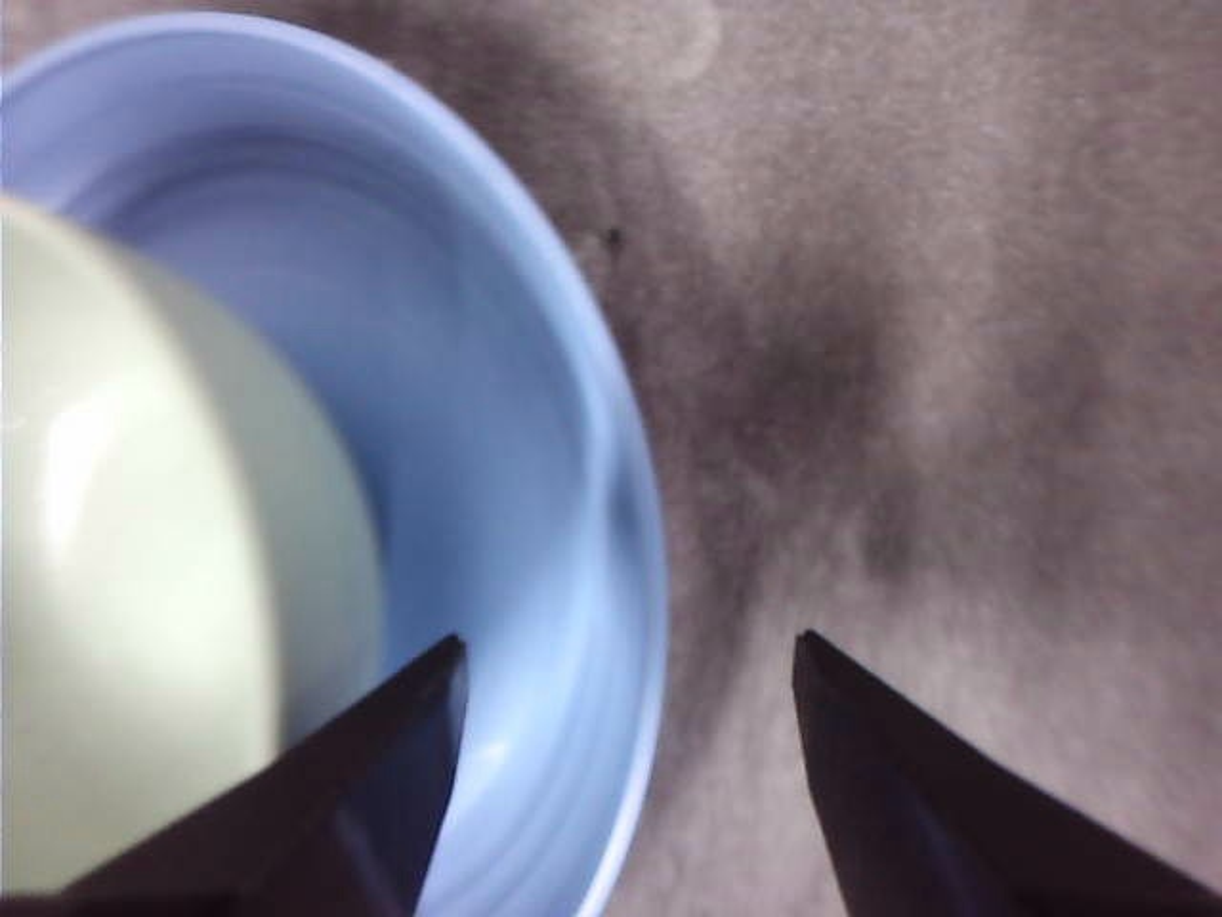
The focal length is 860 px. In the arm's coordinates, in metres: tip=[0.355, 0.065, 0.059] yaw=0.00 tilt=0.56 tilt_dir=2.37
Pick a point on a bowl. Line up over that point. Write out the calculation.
Bowl: at (260, 157)
Where the gripper would land: (676, 640)
Error right in the picture ≈ -0.093 m
Error up in the picture ≈ 0.090 m
Picture right, in the arm's axes = (cos(yaw), sin(yaw)) = (cos(0.00), sin(0.00)) = (1.000, 0.000)
Picture up, in the arm's axes = (-sin(yaw), cos(yaw)) = (0.000, 1.000)
Move = error right × picture right + error up × picture up = -0.093 × (1.000, 0.000) + 0.090 × (0.000, 1.000) = (-0.093, 0.090) m
Goal = tip + move = (0.355, 0.065) + (-0.093, 0.090) = (0.262, 0.155) m
Length of the move = √((-0.093)² + 0.090²) = 0.129 m
Lined up already (within 0.02 m)? 0.129 ≥ 0.02, so no
